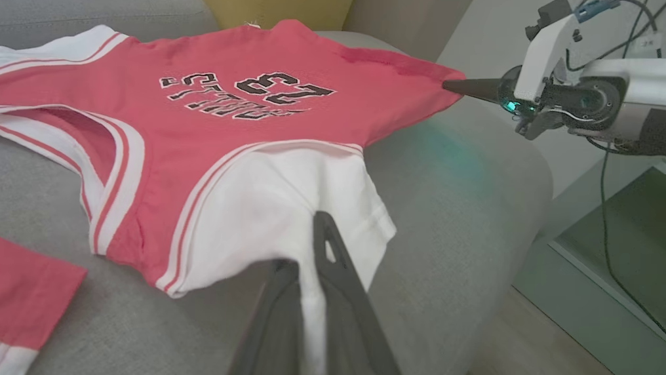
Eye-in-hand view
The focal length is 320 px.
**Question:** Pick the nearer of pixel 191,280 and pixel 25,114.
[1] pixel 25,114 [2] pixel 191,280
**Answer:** 2

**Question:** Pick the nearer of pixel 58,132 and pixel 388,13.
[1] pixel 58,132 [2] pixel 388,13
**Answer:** 1

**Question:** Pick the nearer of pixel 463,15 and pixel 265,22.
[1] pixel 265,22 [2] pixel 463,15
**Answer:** 1

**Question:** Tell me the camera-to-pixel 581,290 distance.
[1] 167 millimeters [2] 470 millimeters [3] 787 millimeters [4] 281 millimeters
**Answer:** 3

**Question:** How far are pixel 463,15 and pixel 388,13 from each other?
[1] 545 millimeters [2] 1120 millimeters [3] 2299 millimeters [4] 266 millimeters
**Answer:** 4

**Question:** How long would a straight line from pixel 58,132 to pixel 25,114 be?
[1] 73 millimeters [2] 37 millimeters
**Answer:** 2

